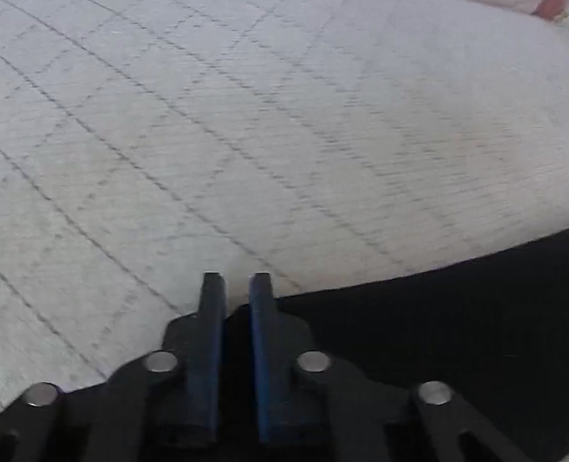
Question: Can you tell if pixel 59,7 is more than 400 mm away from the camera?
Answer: no

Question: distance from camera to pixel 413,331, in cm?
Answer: Approximately 13.1 cm.

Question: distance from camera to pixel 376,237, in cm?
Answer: 16.2 cm, roughly.

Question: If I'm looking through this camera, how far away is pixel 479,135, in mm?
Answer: The camera is 213 mm from pixel 479,135.

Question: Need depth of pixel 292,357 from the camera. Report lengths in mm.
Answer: 90 mm or so.

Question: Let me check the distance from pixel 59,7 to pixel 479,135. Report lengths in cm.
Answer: Roughly 26.5 cm in a straight line.

